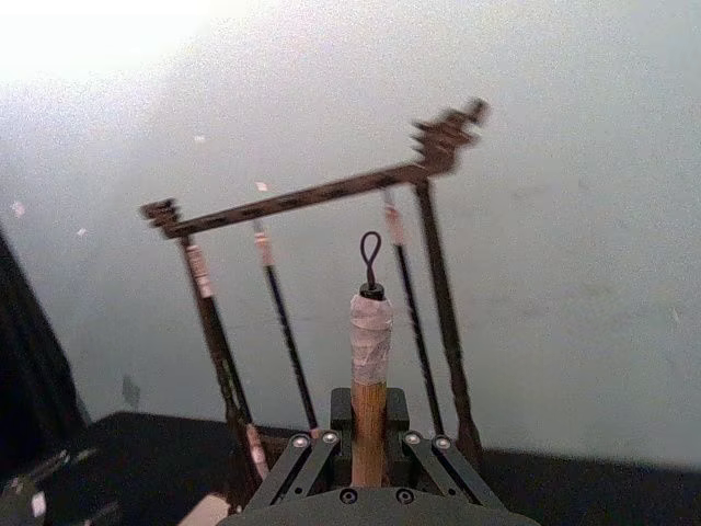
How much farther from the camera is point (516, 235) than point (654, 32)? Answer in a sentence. The offset in depth of point (516, 235) relative to point (654, 32) is 0.093 m.
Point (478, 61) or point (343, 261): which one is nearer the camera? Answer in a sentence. Of point (478, 61) and point (343, 261), the lower depth value goes to point (478, 61).
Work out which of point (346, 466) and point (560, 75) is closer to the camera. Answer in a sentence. Weighing point (346, 466) against point (560, 75) for camera distance, the nearer is point (346, 466).
